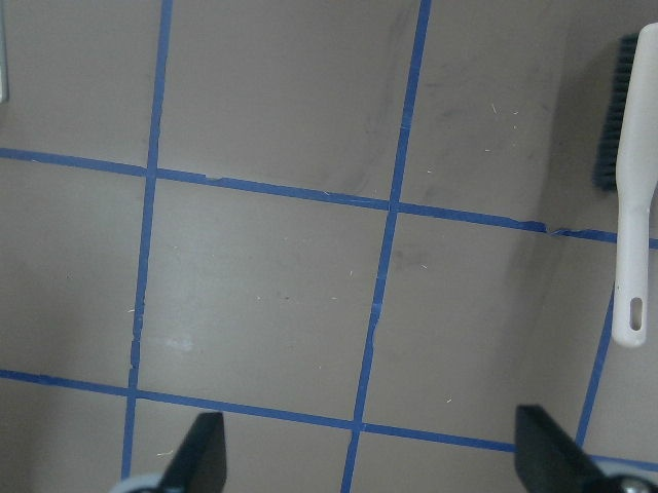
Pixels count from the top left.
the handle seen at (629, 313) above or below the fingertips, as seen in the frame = above
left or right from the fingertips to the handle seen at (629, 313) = right
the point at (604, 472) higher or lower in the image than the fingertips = lower
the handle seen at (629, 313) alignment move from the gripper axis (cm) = right: 23.6 / down: 2.2
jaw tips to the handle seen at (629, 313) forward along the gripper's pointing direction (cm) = 23.9
